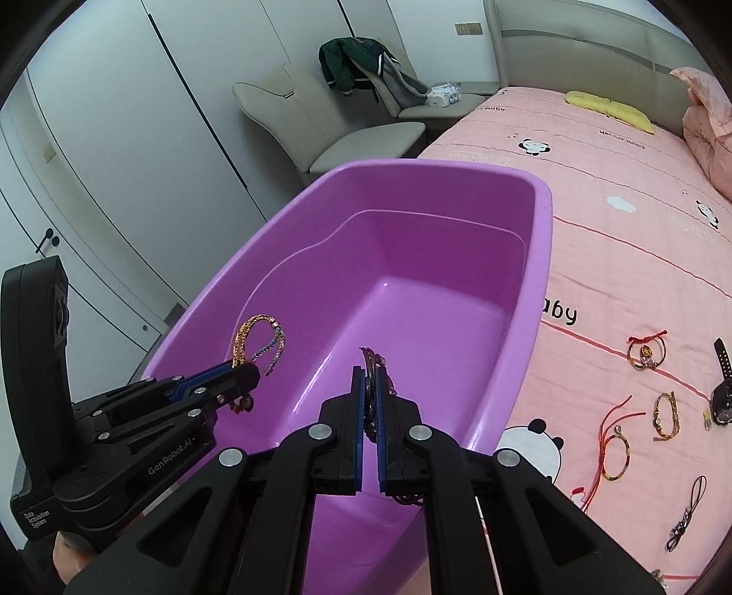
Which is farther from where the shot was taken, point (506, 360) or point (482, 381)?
point (482, 381)

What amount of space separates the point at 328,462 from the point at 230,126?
1227 mm

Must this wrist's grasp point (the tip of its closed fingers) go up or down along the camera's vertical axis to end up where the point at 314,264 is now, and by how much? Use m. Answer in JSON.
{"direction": "up", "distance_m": 0.093}

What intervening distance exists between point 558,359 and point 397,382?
0.199m

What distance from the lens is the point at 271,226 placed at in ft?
0.875

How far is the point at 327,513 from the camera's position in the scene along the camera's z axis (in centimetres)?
24.5

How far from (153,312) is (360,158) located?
1.453 meters

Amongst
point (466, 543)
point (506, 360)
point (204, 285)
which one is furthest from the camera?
point (204, 285)

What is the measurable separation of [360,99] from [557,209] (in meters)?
1.378

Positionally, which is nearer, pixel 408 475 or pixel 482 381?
pixel 408 475

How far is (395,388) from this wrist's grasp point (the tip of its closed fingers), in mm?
203

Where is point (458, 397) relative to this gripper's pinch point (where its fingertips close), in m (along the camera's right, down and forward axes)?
(0.100, 0.059, 0.163)

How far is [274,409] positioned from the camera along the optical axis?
1.046 ft

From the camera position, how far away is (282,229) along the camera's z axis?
0.913 ft

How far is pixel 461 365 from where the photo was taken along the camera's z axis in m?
0.315

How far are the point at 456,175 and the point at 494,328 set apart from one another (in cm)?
18.9

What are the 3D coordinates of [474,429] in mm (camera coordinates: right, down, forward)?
(45, 49, 105)

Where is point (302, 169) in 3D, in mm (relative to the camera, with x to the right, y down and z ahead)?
(-253, -553, 970)

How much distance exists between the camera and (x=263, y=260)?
0.270m

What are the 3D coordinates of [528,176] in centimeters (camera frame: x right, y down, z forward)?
(14.4, -12.2, 20.2)

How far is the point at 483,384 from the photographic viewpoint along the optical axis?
0.290 m

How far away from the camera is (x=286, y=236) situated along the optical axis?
11.18 inches

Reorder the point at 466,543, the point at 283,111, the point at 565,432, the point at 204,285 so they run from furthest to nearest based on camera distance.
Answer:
the point at 204,285 → the point at 283,111 → the point at 565,432 → the point at 466,543

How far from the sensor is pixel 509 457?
0.065 m

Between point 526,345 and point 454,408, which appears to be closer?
point 526,345

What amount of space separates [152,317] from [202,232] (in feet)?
2.688

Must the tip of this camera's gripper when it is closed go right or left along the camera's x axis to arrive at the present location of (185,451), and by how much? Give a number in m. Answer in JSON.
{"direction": "left", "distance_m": 0.069}
